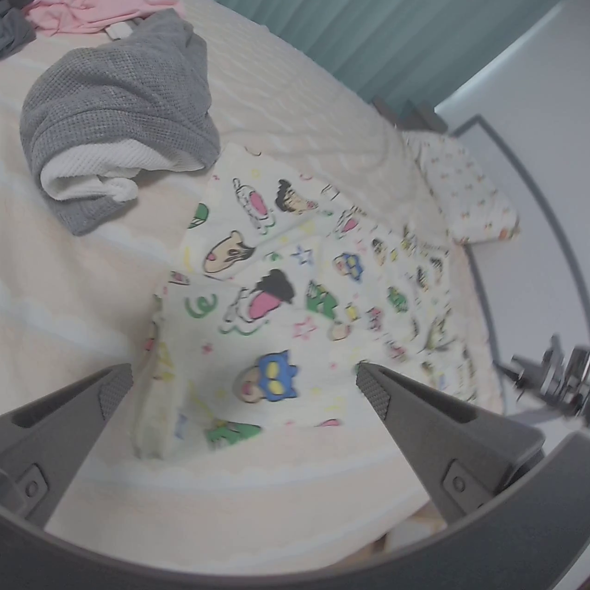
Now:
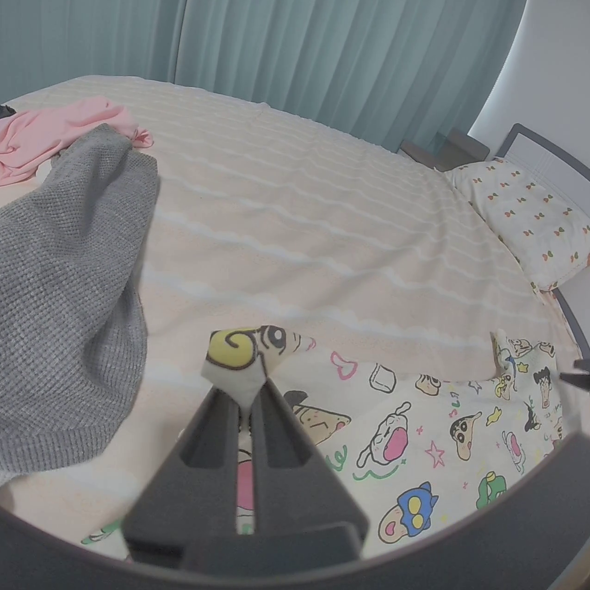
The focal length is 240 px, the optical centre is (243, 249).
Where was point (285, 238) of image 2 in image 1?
[282, 117]
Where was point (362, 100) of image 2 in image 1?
[350, 50]
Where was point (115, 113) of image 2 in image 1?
[174, 2]
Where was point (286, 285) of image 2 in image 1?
[283, 137]
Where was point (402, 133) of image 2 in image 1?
[376, 90]
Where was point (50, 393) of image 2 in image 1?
[200, 120]
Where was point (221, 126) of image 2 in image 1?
[234, 35]
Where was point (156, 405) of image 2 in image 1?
[228, 157]
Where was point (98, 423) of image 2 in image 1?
[214, 145]
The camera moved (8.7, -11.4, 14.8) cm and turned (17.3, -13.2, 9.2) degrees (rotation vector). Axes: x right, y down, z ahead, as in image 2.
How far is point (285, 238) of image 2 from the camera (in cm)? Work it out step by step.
Same point in image 1: (282, 117)
Lens distortion: too large to triangulate
Depth ~ 27.5 cm
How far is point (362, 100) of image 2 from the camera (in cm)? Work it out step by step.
Same point in image 1: (350, 50)
Lens distortion: too large to triangulate
Depth ~ 103.1 cm
